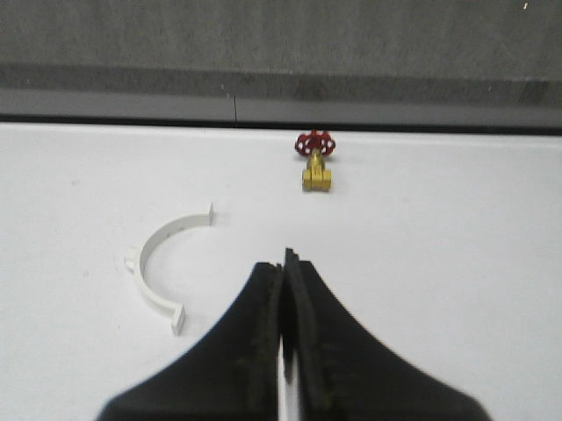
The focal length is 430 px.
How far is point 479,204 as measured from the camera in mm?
510

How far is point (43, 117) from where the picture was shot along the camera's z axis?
611mm

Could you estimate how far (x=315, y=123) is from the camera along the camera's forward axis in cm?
60.7

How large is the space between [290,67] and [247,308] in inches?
19.22

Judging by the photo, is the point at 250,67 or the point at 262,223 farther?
the point at 250,67

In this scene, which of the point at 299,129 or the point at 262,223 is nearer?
the point at 262,223

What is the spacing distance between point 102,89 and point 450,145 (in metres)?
0.47

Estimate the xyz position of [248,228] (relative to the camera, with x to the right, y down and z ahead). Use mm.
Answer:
(-38, 42, 479)

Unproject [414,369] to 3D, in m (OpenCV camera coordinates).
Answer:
(0.021, 0.029, 0.070)

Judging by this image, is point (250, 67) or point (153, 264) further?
point (250, 67)

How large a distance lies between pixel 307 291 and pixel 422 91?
50.6cm

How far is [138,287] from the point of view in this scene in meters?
0.42

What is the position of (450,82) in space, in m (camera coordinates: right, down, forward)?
(0.210, -0.136, 0.538)

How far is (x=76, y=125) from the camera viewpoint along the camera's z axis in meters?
0.61

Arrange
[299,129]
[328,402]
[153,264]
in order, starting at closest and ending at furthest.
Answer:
[328,402], [153,264], [299,129]

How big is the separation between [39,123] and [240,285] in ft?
1.31

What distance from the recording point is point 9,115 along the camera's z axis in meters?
0.61

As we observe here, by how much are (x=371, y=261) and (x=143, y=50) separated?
38.9 cm

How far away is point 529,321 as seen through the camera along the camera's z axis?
40.2cm

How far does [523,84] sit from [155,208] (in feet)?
1.54

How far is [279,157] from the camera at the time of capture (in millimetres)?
565

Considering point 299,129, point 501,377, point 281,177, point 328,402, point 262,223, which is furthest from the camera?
point 299,129

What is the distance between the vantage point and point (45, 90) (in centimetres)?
57.3
